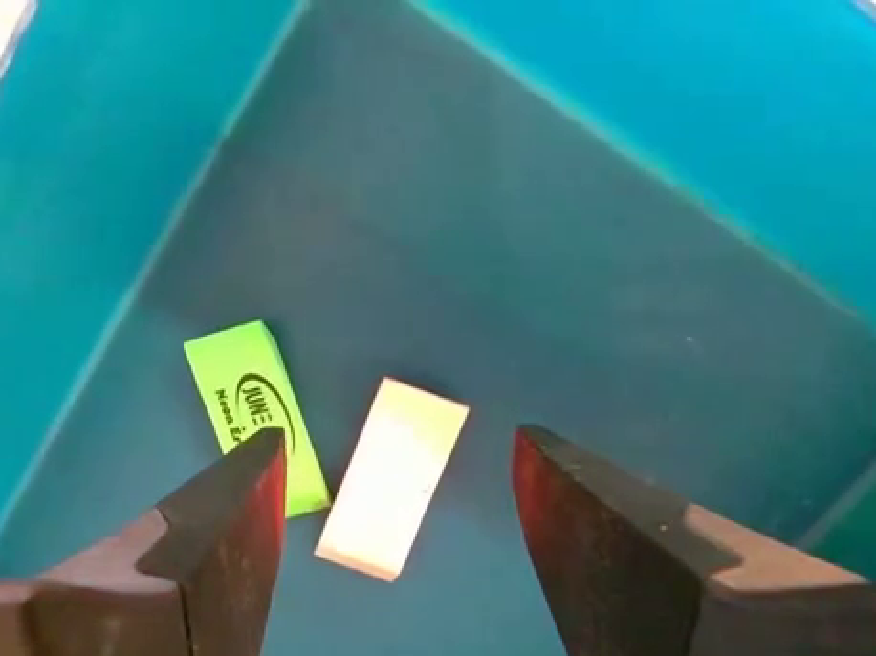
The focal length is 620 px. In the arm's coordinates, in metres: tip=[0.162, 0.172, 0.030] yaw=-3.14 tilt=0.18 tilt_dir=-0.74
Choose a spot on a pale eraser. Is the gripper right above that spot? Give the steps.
Pale eraser: pixel (393, 481)
Going straight down, the gripper lands at: (414, 392)
Offset right in the picture ≈ -0.005 m
Offset up in the picture ≈ -0.022 m
Picture right, in the arm's axes = (cos(yaw), sin(yaw)) = (cos(-3.14), sin(-3.14)) = (-1.000, -0.002)
Picture up, in the arm's axes = (-sin(yaw), cos(yaw)) = (0.002, -1.000)
Move = offset right × picture right + offset up × picture up = -0.005 × (-1.000, -0.002) + (-0.022) × (0.002, -1.000) = (0.005, 0.022) m
Target = tip + move = (0.162, 0.172) + (0.005, 0.022) = (0.167, 0.194) m
Distance to move = √(0.005² + 0.022²) = 0.023 m
Lined up (within 0.02 m)? 0.023 ≥ 0.02, so no
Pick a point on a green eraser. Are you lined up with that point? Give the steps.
Green eraser: pixel (245, 406)
Going straight down, the gripper lands at: (414, 392)
Offset right in the picture ≈ -0.039 m
Offset up in the picture ≈ -0.004 m
Picture right, in the arm's axes = (cos(yaw), sin(yaw)) = (cos(-3.14), sin(-3.14)) = (-1.000, -0.002)
Picture up, in the arm's axes = (-sin(yaw), cos(yaw)) = (0.002, -1.000)
Move = offset right × picture right + offset up × picture up = -0.039 × (-1.000, -0.002) + (-0.004) × (0.002, -1.000) = (0.039, 0.004) m
Target = tip + move = (0.162, 0.172) + (0.039, 0.004) = (0.201, 0.176) m
Distance to move = √(0.039² + 0.004²) = 0.039 m
Lined up (within 0.02 m)? 0.039 ≥ 0.02, so no
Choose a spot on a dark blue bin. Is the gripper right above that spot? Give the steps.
Dark blue bin: pixel (643, 287)
Going straight down, the gripper lands at: (414, 392)
Offset right in the picture ≈ 0.050 m
Offset up in the picture ≈ 0.024 m
Picture right, in the arm's axes = (cos(yaw), sin(yaw)) = (cos(-3.14), sin(-3.14)) = (-1.000, -0.002)
Picture up, in the arm's axes = (-sin(yaw), cos(yaw)) = (0.002, -1.000)
Move = offset right × picture right + offset up × picture up = 0.050 × (-1.000, -0.002) + 0.024 × (0.002, -1.000) = (-0.050, -0.024) m
Target = tip + move = (0.162, 0.172) + (-0.050, -0.024) = (0.112, 0.148) m
Distance to move = √((-0.050)² + (-0.024)²) = 0.055 m
Lined up (within 0.02 m)? 0.055 ≥ 0.02, so no
